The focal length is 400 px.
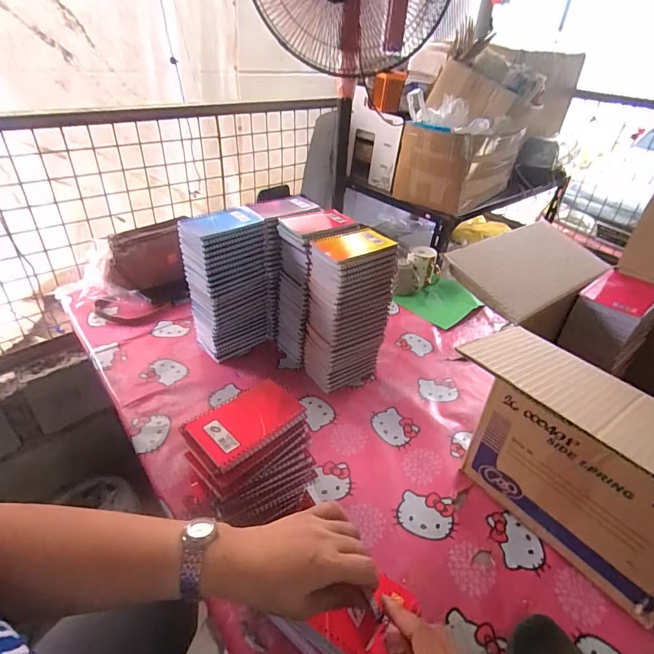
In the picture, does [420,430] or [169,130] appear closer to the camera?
[420,430]

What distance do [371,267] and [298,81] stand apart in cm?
233.3

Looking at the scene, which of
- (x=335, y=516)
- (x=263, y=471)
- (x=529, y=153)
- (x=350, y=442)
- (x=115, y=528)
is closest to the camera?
(x=115, y=528)

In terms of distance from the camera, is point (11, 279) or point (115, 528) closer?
point (115, 528)

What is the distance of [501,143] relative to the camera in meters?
1.129

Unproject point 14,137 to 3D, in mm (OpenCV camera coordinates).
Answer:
(-643, -391, 830)

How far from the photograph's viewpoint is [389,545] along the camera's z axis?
1.849ft

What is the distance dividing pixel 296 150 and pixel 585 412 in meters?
1.211

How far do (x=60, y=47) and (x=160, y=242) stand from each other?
1.132 metres

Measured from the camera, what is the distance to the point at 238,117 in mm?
1146

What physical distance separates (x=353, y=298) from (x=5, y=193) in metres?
0.795

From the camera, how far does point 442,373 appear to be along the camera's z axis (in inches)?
33.78

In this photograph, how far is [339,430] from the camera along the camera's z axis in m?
0.723

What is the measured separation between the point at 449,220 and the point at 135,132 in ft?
2.782

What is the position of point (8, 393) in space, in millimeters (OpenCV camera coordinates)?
(-810, 168, 1024)

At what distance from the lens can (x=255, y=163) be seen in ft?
4.103

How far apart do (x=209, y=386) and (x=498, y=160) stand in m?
1.012

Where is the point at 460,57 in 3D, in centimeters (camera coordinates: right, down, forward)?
(36.2, -73.1, 109.4)

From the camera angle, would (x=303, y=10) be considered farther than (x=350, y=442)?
Yes

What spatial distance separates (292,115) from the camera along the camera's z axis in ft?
4.122

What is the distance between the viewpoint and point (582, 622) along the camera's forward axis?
0.498 m

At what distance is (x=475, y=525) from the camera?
23.21 inches

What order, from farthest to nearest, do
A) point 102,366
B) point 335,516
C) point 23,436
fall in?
point 23,436, point 102,366, point 335,516
